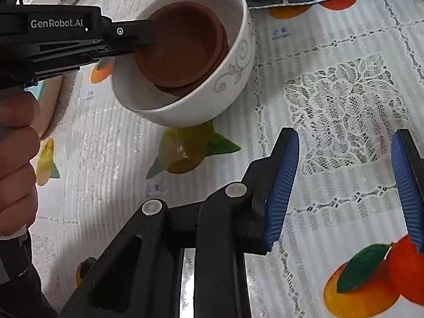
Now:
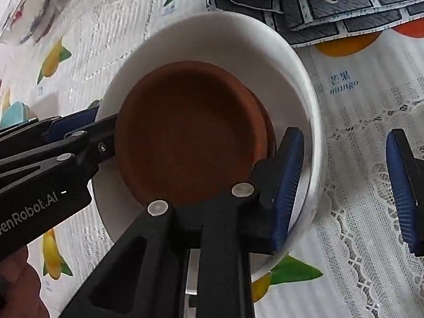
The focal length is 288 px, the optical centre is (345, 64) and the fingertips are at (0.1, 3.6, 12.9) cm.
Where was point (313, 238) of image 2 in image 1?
[240, 124]
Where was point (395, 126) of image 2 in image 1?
[306, 58]
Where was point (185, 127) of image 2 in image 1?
[178, 37]
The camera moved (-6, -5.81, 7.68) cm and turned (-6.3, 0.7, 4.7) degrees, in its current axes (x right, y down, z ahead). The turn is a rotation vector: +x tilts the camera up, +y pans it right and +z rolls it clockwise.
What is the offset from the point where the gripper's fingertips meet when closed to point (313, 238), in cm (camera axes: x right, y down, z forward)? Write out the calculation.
In image 1: (240, 124)
Lens distortion: too large to triangulate
Estimated depth ≈ 12.3 cm
Right of the camera ≈ -1.6 cm
Down from the camera ≈ 8.6 cm
From the fingertips = (right, down, depth) − fingertips = (-1.6, 8.6, 12.3) − (0.1, 3.6, 12.9) = (-1.7, 5.0, -0.6) cm
If I closed now, would that point be between the fingertips? no
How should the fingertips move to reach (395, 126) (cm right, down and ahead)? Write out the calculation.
In image 1: (306, 58)
Lens distortion: small
With the camera's turn undone = (306, 58) rotated by (6.3, -0.7, -4.7) degrees = (300, 30)
Parallax in y = 30 − 126 = -96 px
Pixels from centre = 30 − 64 = -34 px
Depth = (focal length × move down − pixels from centre × move ahead) / parallax = (288 × (-5.81) − (-34) × 7.68) / (-96) = (-1673.28 − (-261.12)) / (-96) = -1412.16 / (-96) = 14.7 cm
Right of the camera = (x − centre x) × depth / focal length = (395 − 345) × 14.7 / 288 = 2.6 cm
Down from the camera = (y − centre y) × depth / focal length = (126 − 64) × 14.7 / 288 = 3.2 cm
From the fingertips = (right, down, depth) − fingertips = (2.6, 3.2, 14.7) − (0.1, 3.6, 12.9) = (2.5, -0.4, 1.8) cm
If I closed now, would that point be between the fingertips? no
